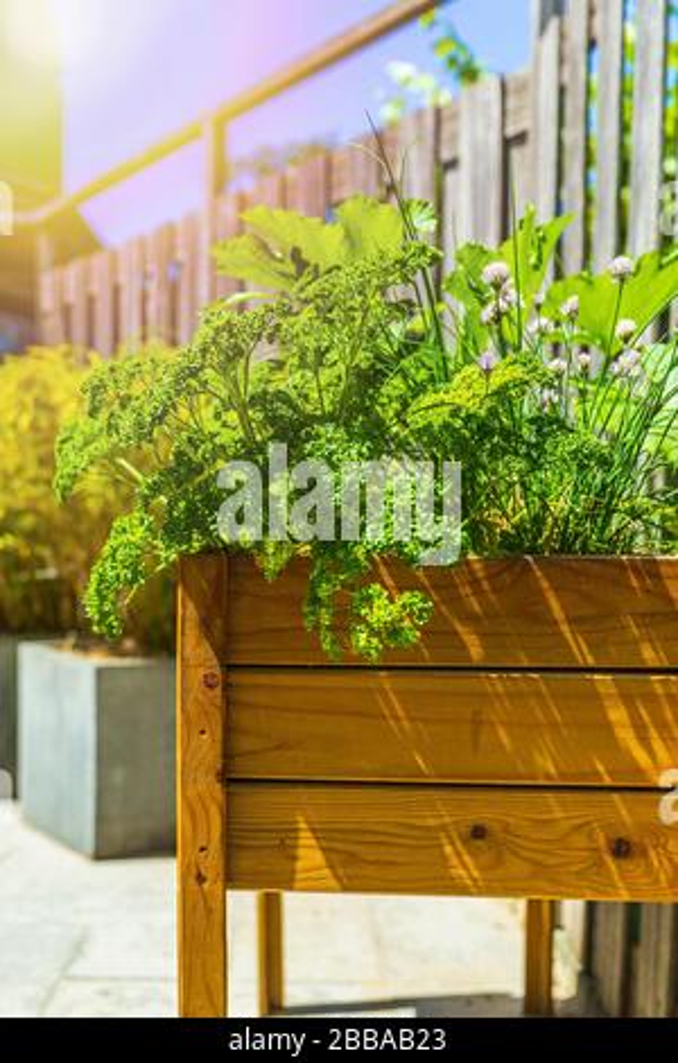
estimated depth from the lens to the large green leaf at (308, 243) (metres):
2.83
